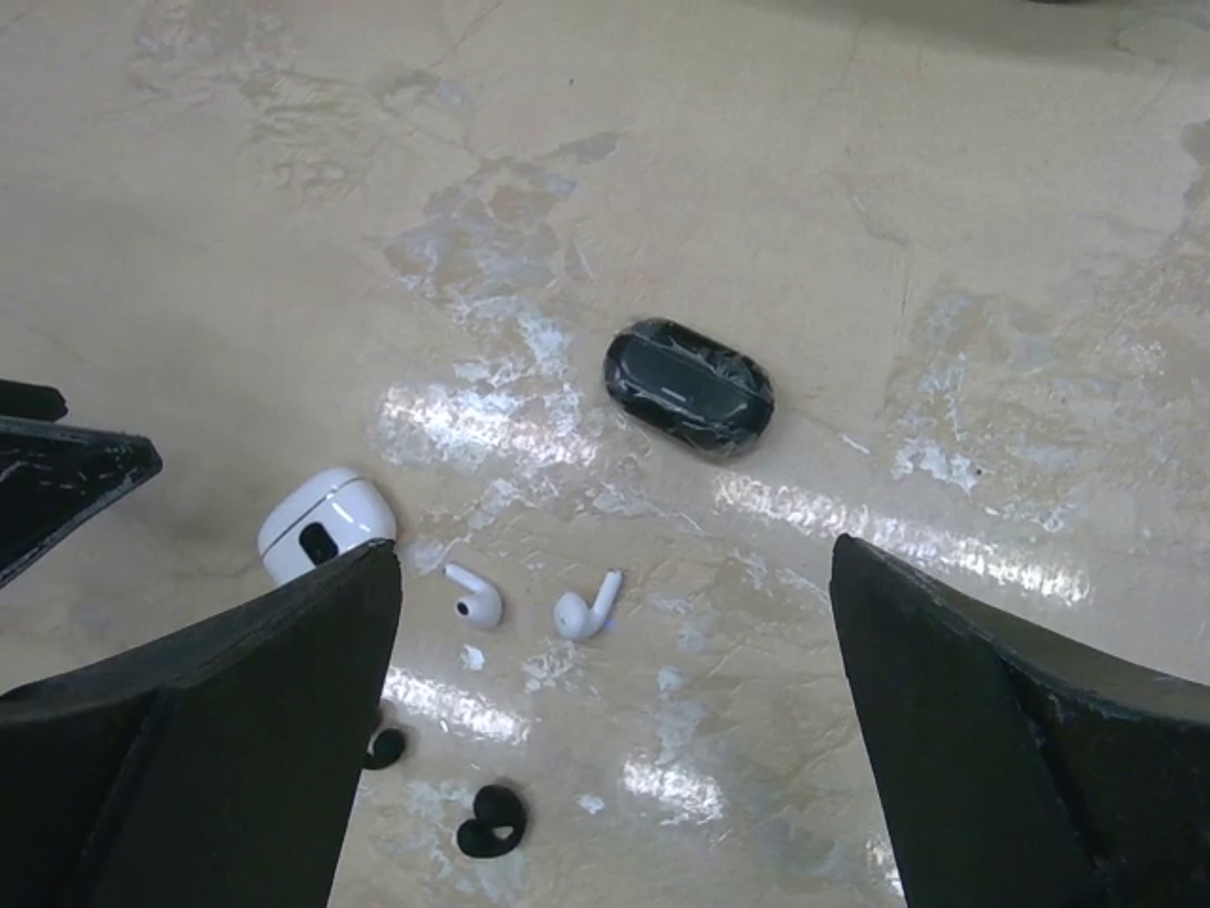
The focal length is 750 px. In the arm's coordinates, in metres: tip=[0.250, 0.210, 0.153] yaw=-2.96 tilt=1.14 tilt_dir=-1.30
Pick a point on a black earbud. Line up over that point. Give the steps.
Black earbud: at (501, 812)
Where the gripper would land: (692, 604)
Gap right in the image ≈ -0.072 m
Gap up in the image ≈ -0.074 m
Image right, in the arm's axes = (cos(yaw), sin(yaw)) = (cos(-2.96), sin(-2.96)) = (-0.984, -0.181)
Image up, in the arm's axes = (-sin(yaw), cos(yaw)) = (0.181, -0.984)
Move = gap right × image right + gap up × image up = -0.072 × (-0.984, -0.181) + (-0.074) × (0.181, -0.984) = (0.057, 0.086) m
New position = tip + move = (0.250, 0.210) + (0.057, 0.086) = (0.307, 0.296) m
Length of the move = √(0.057² + 0.086²) = 0.103 m
Lined up already (within 0.02 m)? 0.103 ≥ 0.02, so no
